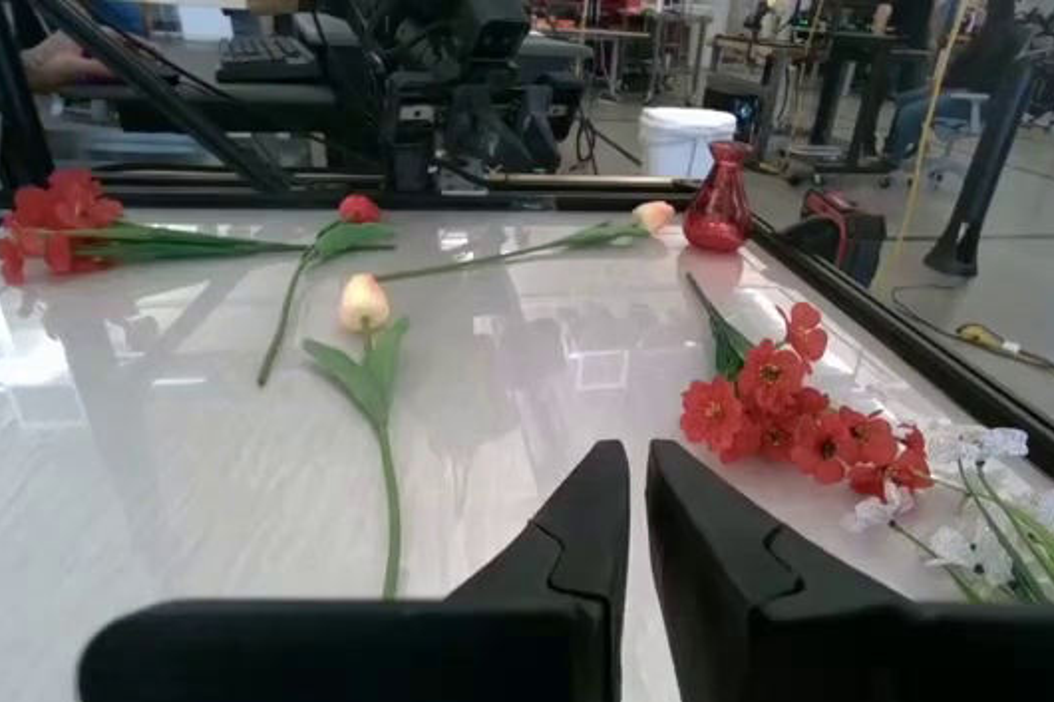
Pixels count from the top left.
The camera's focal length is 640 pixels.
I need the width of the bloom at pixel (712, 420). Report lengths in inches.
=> About 1.4in.
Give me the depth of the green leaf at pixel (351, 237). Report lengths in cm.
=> About 58.7cm.
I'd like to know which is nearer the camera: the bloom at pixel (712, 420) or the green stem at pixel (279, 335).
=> The bloom.
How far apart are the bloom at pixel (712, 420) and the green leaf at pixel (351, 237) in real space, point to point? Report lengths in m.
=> About 0.400m.
